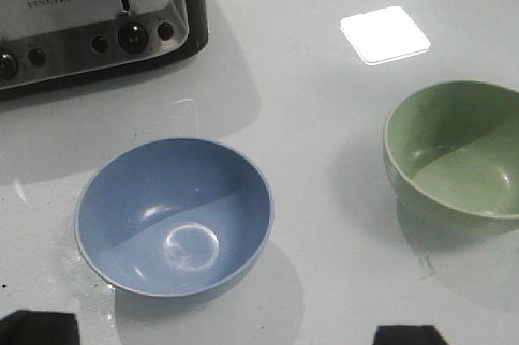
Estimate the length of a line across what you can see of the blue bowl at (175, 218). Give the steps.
Actual size ≈ 13.3 cm
Opposite edges: (75, 218), (271, 218)
Size in pixels = 271 - 75 = 196 px
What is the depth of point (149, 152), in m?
0.393
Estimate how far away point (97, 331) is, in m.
0.368
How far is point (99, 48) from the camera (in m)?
0.476
